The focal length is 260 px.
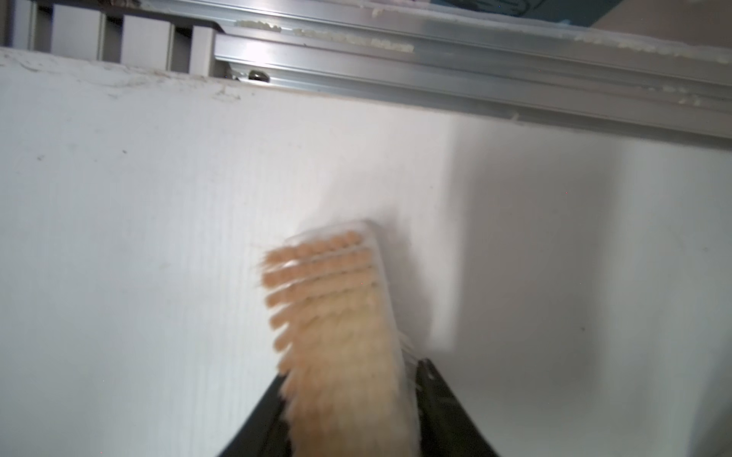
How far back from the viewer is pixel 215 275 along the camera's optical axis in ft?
0.319

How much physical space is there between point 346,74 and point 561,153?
9.0cm

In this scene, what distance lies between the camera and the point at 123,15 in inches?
4.26

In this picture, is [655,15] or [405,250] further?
[655,15]

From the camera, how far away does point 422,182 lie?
9.6 centimetres

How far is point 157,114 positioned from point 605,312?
182mm

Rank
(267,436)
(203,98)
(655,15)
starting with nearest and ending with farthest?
(267,436) < (203,98) < (655,15)

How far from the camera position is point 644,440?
9.9 cm

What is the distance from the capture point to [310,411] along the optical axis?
0.207 ft

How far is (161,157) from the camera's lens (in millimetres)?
96

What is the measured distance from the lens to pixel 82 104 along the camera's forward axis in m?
0.095

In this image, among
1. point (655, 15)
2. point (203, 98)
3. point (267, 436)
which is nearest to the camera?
point (267, 436)

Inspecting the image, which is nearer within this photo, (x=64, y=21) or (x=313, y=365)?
(x=313, y=365)

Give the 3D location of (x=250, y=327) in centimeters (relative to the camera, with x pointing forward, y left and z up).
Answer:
(9.8, 4.2, -3.7)

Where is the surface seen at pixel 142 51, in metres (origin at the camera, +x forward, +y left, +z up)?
(0.108, 0.093, 0.068)

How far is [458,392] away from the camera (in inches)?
3.89

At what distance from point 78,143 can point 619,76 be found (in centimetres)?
25.5

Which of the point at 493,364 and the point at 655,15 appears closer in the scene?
the point at 493,364

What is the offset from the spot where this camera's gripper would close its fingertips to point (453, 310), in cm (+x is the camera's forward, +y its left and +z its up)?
(0.2, -3.5, 1.9)

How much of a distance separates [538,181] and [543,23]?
3.92 inches

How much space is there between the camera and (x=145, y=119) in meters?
0.095

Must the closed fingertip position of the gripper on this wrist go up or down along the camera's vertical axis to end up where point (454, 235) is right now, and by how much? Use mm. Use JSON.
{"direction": "up", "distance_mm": 46}

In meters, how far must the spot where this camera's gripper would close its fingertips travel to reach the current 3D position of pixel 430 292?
0.037

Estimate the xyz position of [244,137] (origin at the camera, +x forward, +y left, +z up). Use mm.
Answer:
(95, 43, 30)

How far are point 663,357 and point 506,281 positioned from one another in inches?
2.60

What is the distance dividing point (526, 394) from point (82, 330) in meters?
0.172

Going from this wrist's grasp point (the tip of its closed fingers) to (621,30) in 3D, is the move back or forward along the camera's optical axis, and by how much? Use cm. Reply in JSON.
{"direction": "forward", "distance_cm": 4.0}
